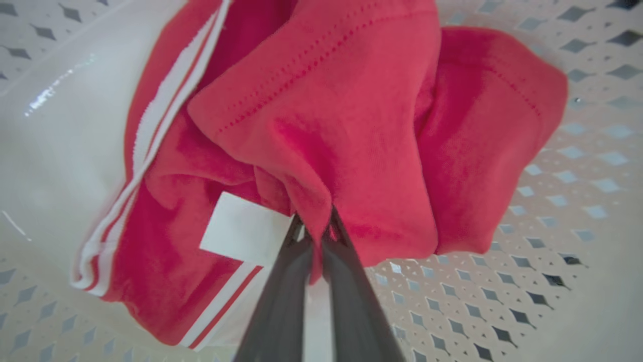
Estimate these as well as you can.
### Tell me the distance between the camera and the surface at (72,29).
Approx. 129 millimetres

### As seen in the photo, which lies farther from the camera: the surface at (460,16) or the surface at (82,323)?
The surface at (82,323)

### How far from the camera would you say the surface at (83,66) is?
Approx. 140 millimetres

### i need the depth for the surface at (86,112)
Approx. 149 millimetres

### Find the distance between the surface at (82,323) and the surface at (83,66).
Approx. 161 millimetres

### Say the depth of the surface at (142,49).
Approx. 146 millimetres

